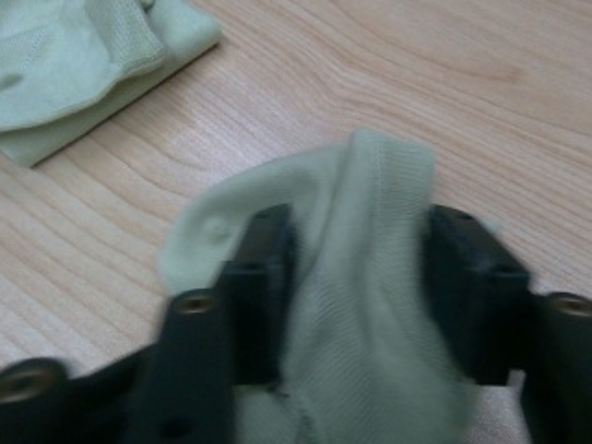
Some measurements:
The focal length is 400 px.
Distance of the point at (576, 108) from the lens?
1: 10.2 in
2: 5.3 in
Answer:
2: 5.3 in
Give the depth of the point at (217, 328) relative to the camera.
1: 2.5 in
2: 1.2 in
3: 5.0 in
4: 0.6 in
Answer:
1: 2.5 in
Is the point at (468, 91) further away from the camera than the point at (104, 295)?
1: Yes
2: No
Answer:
1: Yes
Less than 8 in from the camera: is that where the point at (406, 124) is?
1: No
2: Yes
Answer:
2: Yes
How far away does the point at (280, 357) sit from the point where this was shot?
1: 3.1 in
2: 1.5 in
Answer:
1: 3.1 in
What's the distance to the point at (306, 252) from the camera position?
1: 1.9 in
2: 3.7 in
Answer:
2: 3.7 in
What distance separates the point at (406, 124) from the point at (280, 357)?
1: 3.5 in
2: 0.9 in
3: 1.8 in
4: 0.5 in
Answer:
1: 3.5 in
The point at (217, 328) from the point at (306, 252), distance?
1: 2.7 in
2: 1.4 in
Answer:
2: 1.4 in
